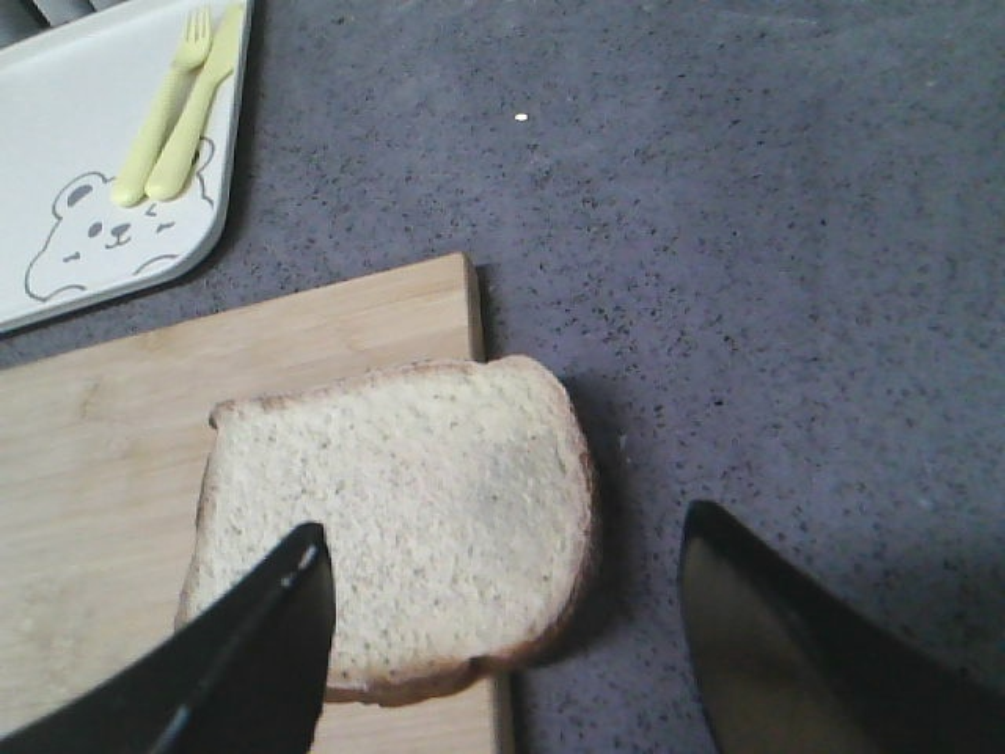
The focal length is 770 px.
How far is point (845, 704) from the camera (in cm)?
6.5
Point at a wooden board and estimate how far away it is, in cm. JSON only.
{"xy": [105, 435], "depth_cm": 32.4}
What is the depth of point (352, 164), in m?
0.400
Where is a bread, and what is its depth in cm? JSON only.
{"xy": [445, 472], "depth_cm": 24.9}
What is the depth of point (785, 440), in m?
0.257
